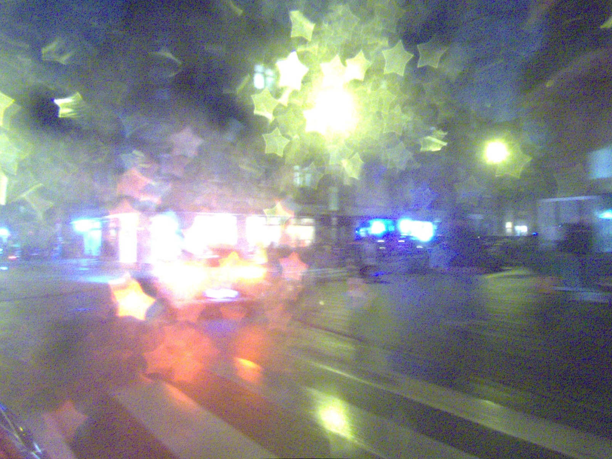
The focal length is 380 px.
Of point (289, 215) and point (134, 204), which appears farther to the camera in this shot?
point (289, 215)

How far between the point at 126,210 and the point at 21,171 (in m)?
51.1

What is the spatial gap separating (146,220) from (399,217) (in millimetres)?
25051

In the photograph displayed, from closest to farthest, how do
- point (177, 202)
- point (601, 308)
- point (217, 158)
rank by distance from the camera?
1. point (601, 308)
2. point (177, 202)
3. point (217, 158)

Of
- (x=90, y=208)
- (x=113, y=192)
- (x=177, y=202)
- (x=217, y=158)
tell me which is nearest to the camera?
(x=177, y=202)

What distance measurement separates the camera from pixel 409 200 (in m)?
40.6

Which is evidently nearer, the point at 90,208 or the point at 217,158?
the point at 217,158

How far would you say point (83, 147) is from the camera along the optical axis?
3466cm

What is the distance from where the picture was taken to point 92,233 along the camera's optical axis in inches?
1232

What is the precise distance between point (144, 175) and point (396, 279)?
16.7 m

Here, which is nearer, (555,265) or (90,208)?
(555,265)

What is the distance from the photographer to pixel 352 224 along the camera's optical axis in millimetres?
33934

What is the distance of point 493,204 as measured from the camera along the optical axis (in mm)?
55872

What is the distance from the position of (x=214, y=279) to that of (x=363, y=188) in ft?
100

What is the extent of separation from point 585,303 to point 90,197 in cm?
3435

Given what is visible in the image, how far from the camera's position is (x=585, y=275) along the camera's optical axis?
7.31 m

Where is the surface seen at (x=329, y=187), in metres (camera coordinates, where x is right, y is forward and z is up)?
(2.02, 32.43, 3.43)

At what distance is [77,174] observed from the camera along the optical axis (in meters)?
36.8

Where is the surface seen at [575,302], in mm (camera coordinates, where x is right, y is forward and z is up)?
(5253, 7416, -1383)

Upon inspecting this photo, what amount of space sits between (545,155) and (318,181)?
1966 centimetres

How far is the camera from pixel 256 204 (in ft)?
89.4

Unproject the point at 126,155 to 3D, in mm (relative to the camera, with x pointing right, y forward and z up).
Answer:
(-12142, 25929, 4859)

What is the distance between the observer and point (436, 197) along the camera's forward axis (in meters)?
45.2
